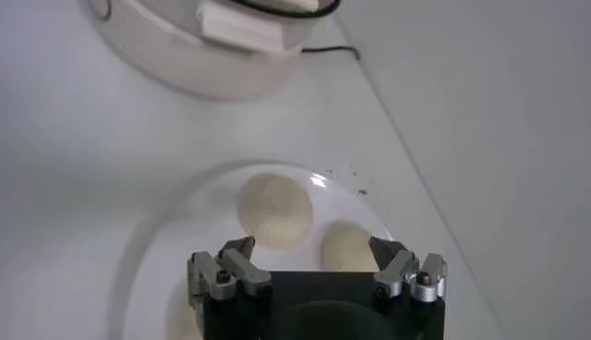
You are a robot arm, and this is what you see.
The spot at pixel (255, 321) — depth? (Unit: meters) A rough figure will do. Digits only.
0.13
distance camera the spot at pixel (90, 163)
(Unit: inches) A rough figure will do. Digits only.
11
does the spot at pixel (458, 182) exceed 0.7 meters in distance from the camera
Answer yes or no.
No
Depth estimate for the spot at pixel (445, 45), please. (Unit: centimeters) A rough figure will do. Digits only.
48
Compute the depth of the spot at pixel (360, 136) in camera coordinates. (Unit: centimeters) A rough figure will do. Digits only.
49
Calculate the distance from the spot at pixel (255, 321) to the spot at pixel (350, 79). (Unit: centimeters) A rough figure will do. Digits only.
49
